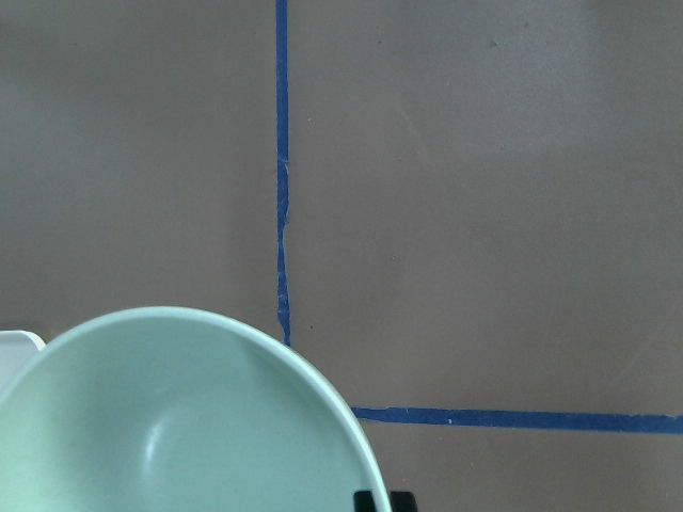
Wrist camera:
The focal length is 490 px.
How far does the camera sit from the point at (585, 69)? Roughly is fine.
Somewhere near 30 centimeters.
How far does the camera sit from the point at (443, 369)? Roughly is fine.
Somewhere near 31 centimeters.
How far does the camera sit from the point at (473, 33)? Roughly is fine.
Somewhere near 32 centimeters.
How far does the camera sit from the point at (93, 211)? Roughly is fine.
Somewhere near 43 centimeters.
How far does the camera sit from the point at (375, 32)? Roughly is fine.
Somewhere near 35 centimeters.
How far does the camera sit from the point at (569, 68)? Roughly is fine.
Somewhere near 30 centimeters.
